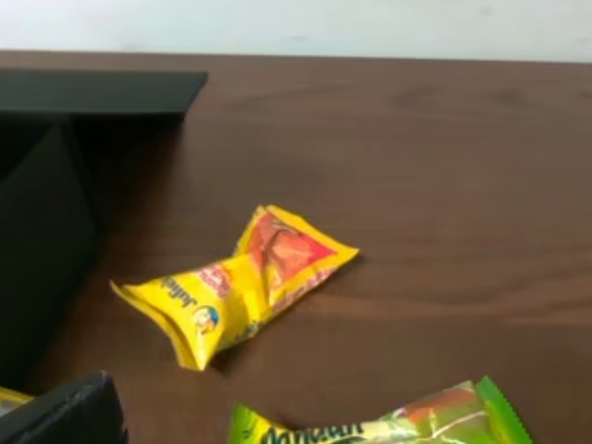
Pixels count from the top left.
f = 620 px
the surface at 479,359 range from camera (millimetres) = 298
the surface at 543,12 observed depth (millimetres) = 550
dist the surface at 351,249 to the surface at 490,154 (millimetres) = 159
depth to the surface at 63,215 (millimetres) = 356
